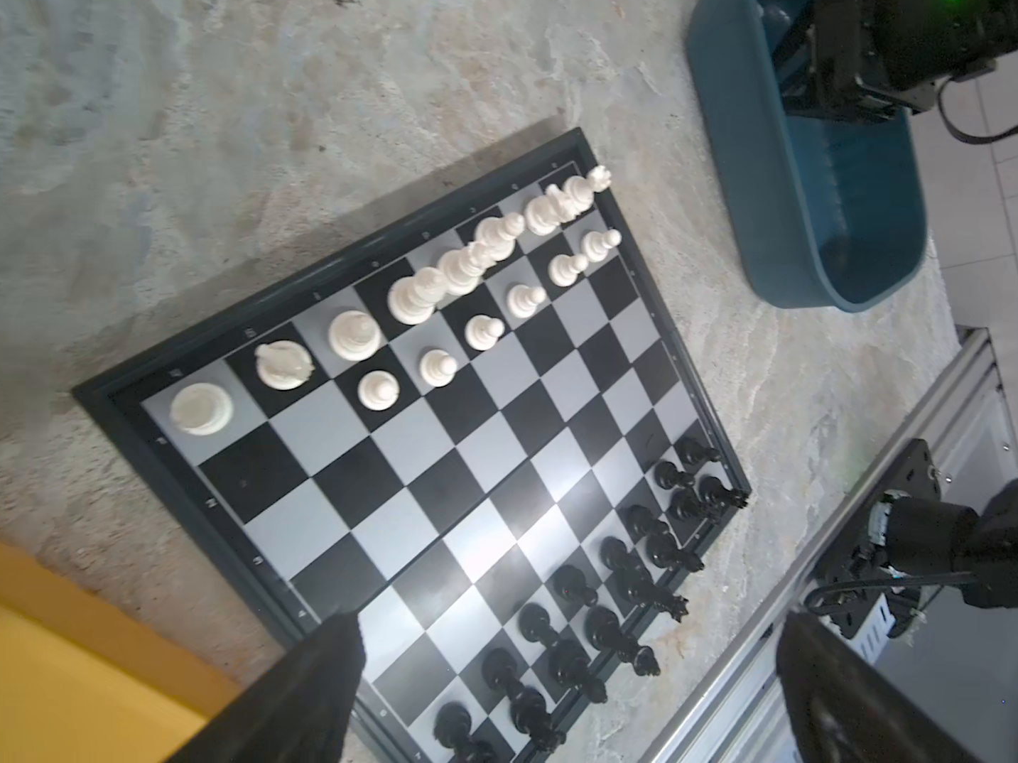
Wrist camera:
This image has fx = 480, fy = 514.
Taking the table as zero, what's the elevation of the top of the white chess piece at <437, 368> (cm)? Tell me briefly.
Its top is 4.0 centimetres up.
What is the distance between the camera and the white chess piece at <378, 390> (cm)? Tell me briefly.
Maybe 20.6 centimetres.
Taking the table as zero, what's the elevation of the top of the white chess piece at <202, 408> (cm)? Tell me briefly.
It reaches 2.6 centimetres.
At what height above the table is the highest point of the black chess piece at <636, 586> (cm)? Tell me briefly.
Its top is 5.8 centimetres up.
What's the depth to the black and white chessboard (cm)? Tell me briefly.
Approximately 22.2 centimetres.
